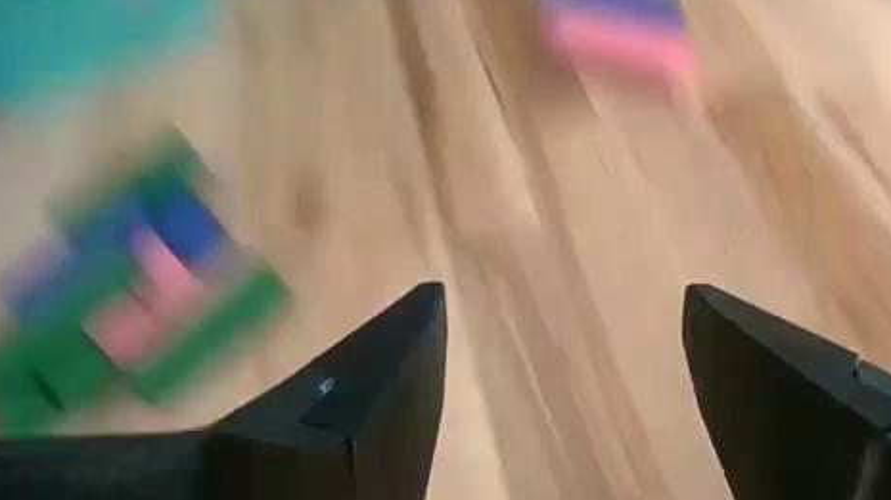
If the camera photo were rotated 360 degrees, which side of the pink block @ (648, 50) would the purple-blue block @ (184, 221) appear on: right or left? left
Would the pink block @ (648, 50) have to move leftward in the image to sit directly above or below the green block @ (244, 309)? yes
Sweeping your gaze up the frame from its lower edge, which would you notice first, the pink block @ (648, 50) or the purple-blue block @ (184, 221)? the purple-blue block
